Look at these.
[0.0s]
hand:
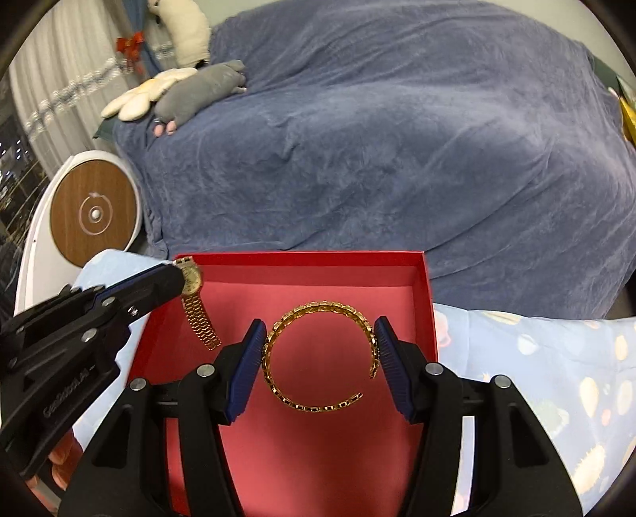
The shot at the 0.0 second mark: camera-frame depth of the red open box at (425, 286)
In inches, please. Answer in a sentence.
Along the camera's viewing axis, the red open box at (425, 286) is 6.9 inches out.
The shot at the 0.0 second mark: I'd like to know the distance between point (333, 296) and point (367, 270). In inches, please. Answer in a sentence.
Measured in 3D, the distance from point (333, 296) to point (367, 270) is 1.6 inches.
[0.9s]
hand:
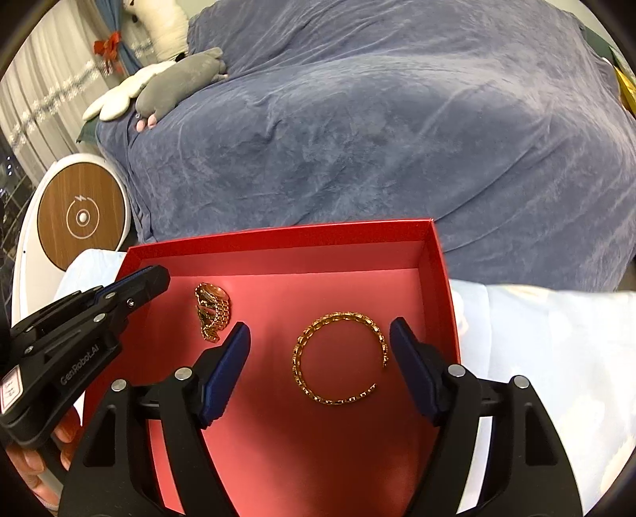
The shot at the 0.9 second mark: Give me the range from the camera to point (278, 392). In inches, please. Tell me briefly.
Point (278, 392) is at a depth of 5.4 inches.
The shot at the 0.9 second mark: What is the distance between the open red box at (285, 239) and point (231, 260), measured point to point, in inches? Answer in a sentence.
As the crow flies, the open red box at (285, 239) to point (231, 260) is 2.0 inches.
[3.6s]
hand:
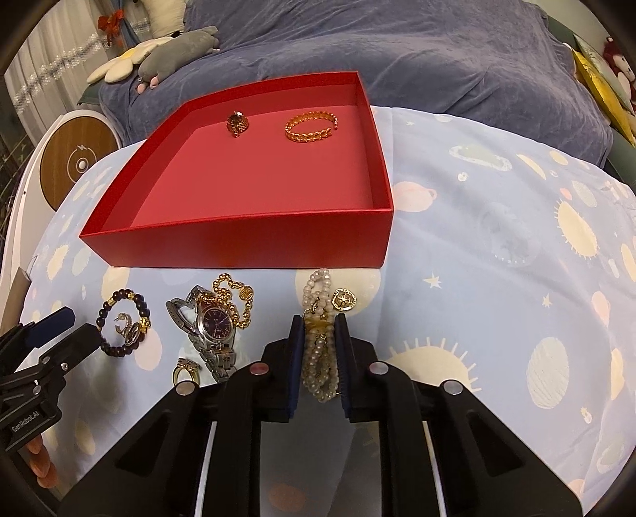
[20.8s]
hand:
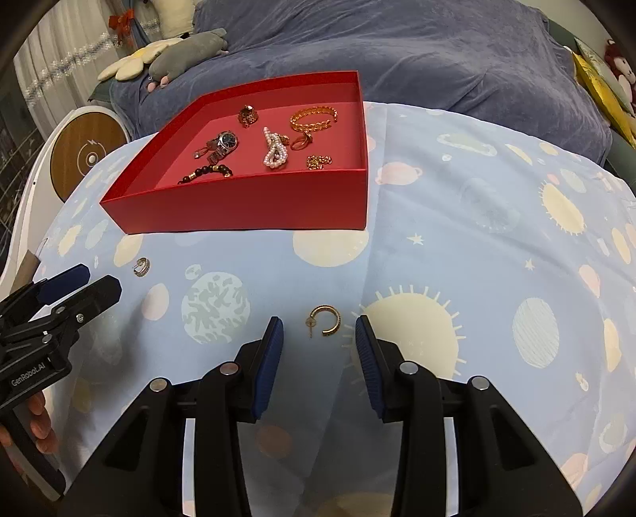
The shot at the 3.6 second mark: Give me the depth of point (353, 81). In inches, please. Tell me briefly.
Point (353, 81) appears at a camera distance of 9.3 inches.
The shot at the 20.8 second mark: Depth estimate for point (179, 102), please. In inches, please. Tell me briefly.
Measured from the camera, point (179, 102) is 28.3 inches away.
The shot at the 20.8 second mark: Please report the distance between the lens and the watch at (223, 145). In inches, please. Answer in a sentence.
The watch at (223, 145) appears at a camera distance of 9.5 inches.
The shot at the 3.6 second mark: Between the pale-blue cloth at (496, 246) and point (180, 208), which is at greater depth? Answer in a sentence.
Of the pale-blue cloth at (496, 246) and point (180, 208), the one sitting further away is point (180, 208).
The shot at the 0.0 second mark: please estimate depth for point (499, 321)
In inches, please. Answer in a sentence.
From where the picture was taken, point (499, 321) is about 6.9 inches away.
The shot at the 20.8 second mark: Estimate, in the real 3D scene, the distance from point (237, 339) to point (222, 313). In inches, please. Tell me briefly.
As the crow flies, point (237, 339) to point (222, 313) is 0.8 inches.
